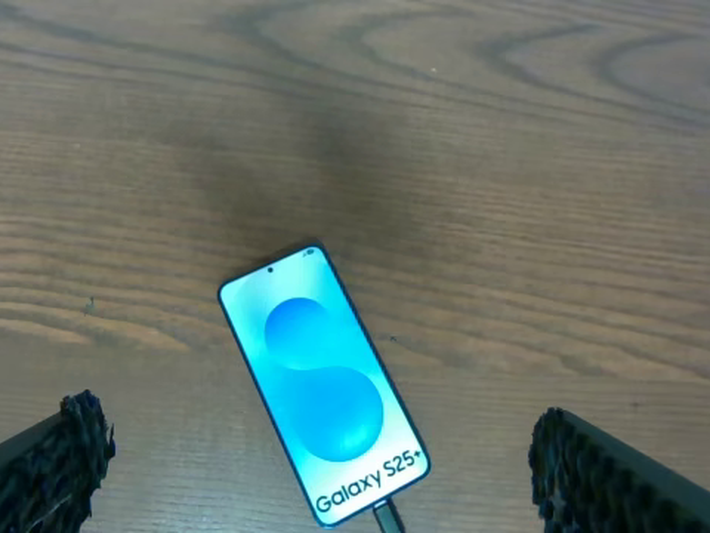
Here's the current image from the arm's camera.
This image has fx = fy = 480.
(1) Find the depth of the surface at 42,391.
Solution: 27 cm
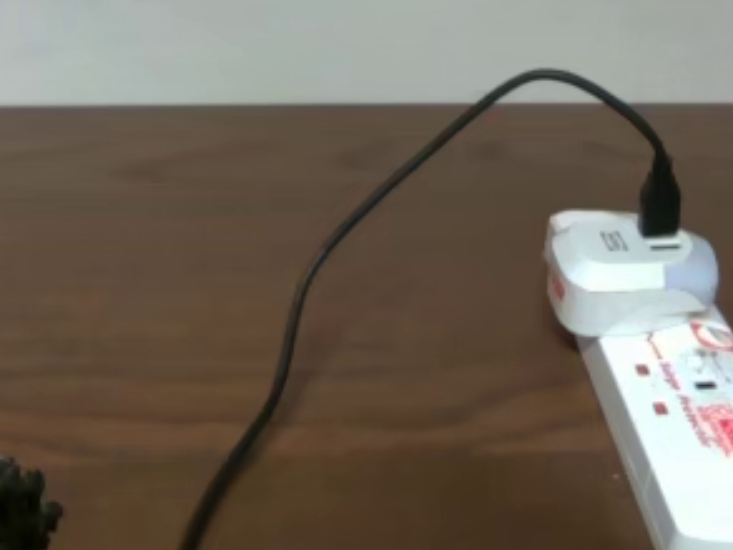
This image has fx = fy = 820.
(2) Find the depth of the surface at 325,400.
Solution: 35 cm
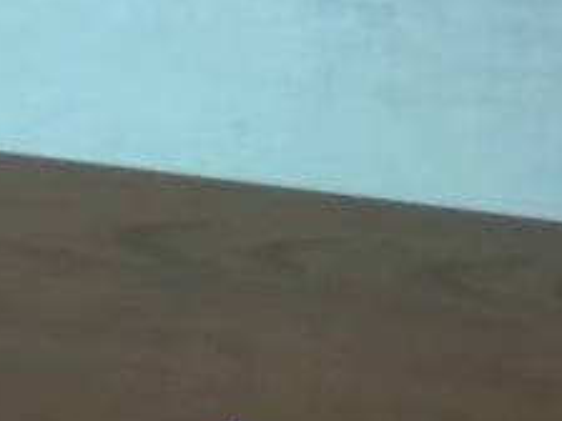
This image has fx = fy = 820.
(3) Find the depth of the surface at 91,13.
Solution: 56 cm
